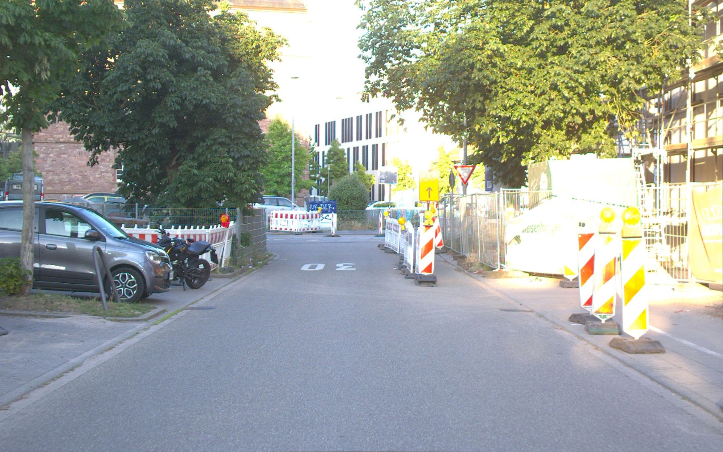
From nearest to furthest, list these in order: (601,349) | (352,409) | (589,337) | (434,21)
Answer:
(352,409) < (601,349) < (589,337) < (434,21)

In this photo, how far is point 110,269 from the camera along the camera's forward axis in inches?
797

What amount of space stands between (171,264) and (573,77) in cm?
1273

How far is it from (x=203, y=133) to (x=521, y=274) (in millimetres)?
9321

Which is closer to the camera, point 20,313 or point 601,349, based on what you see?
point 601,349

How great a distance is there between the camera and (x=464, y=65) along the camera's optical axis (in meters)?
30.0

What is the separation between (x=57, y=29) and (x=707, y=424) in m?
12.2

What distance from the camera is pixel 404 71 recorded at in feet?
110

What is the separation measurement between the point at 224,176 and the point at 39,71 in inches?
550

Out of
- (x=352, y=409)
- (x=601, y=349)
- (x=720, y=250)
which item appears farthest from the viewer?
(x=720, y=250)

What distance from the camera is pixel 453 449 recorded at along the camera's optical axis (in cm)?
845

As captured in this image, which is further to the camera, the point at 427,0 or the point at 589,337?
the point at 427,0

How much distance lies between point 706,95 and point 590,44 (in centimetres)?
905

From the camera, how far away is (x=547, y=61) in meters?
31.4

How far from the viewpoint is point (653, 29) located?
30730 mm

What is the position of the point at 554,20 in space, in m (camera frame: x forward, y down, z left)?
(33.00, -5.10, -4.99)

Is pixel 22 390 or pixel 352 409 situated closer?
pixel 352 409

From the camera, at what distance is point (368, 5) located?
33.7m

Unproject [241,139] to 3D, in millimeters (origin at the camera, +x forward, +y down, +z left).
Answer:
(33054, -2086, 3025)

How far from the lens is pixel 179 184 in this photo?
114 feet

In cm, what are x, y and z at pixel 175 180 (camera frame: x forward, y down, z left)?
(3325, -105, 473)

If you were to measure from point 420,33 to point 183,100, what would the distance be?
6113 mm

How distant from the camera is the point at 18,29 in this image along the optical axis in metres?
17.5
